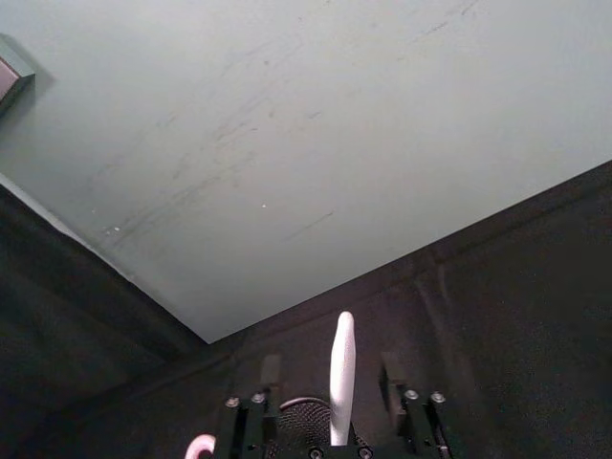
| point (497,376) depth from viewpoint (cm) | 28.0 |
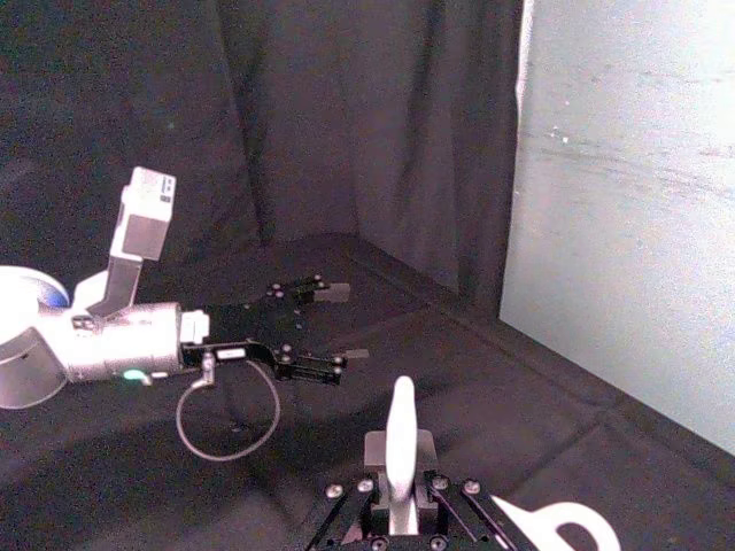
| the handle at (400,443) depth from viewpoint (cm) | 13.8 |
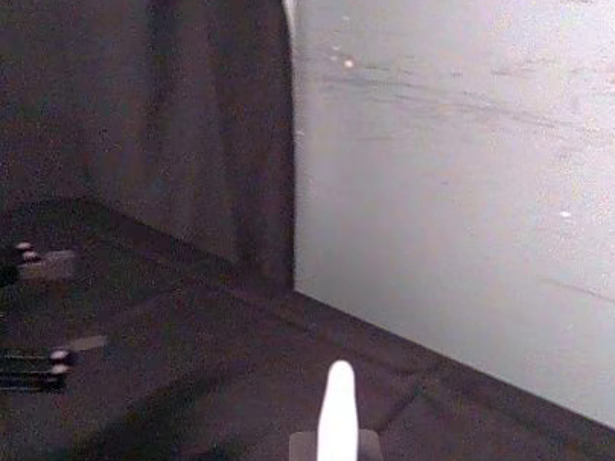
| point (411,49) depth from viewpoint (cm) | 78.0 |
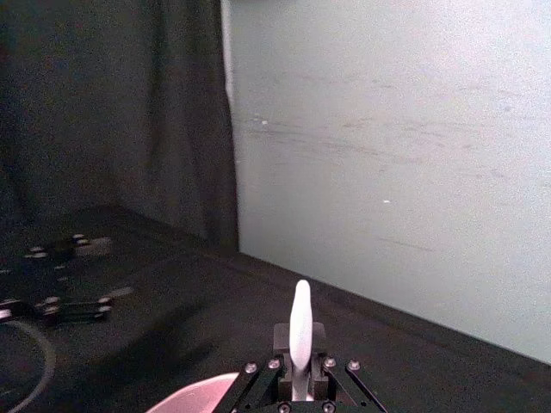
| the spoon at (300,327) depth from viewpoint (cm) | 14.2 |
